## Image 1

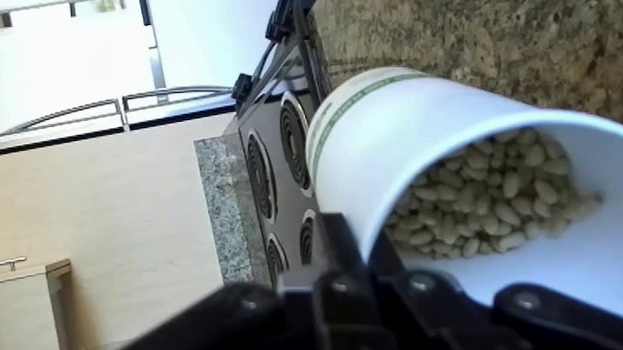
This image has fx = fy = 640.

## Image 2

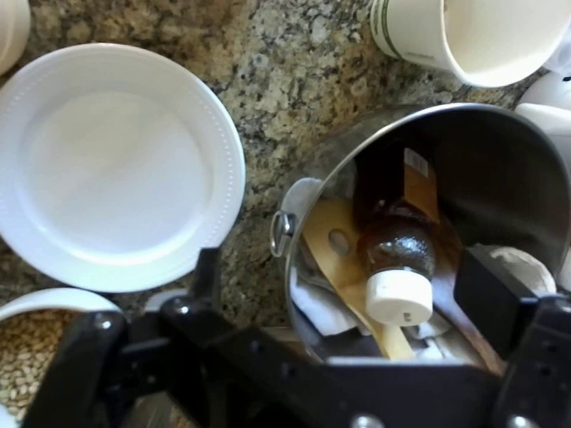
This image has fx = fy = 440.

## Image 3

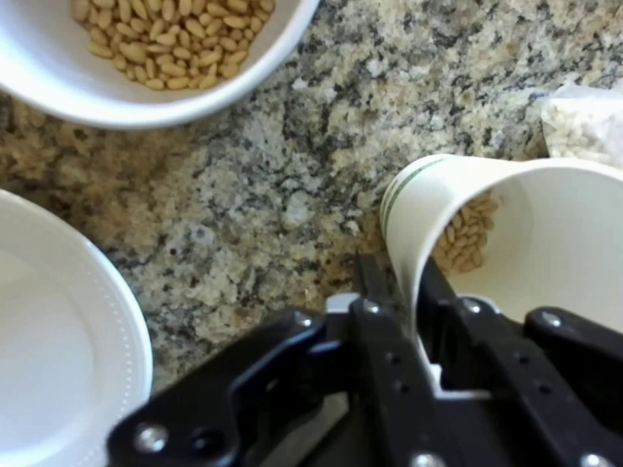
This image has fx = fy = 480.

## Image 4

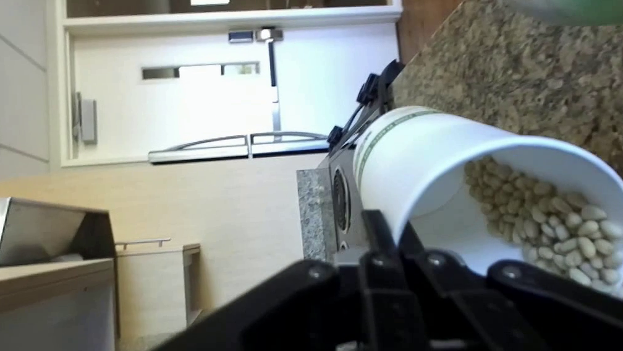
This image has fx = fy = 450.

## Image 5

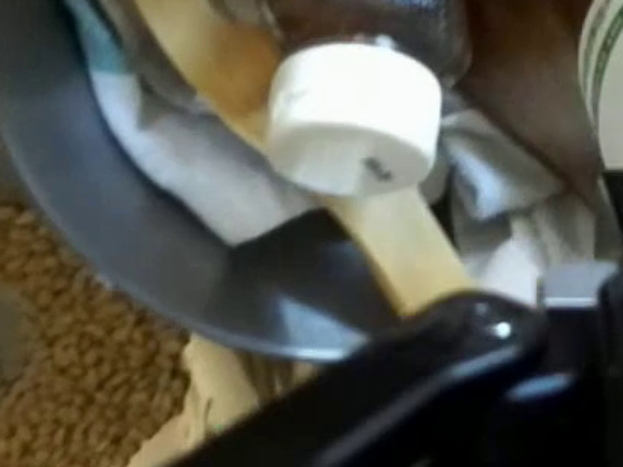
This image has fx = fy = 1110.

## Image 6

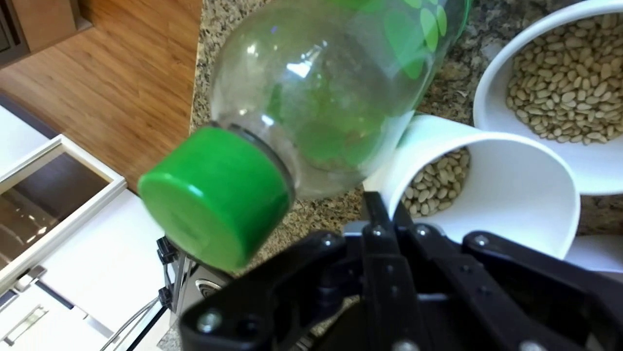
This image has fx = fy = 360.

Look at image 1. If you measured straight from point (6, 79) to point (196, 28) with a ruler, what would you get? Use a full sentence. Taking depth into account, point (6, 79) and point (196, 28) are 0.82 m apart.
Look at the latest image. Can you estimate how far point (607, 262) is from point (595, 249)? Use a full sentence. Going straight from point (595, 249) to point (607, 262) covers 0.02 m.
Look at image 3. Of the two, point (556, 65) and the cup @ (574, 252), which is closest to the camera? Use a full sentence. Of point (556, 65) and the cup @ (574, 252), the camera is closer to the cup @ (574, 252).
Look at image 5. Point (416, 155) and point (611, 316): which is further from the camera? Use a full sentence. Between point (416, 155) and point (611, 316), the more distant from the lens is point (416, 155).
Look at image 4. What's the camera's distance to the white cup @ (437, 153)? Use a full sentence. Relative to the camera, the white cup @ (437, 153) sits at a depth of 0.16 m.
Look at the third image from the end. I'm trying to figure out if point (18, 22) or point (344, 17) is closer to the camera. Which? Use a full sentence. Of point (18, 22) and point (344, 17), the camera is closer to point (18, 22).
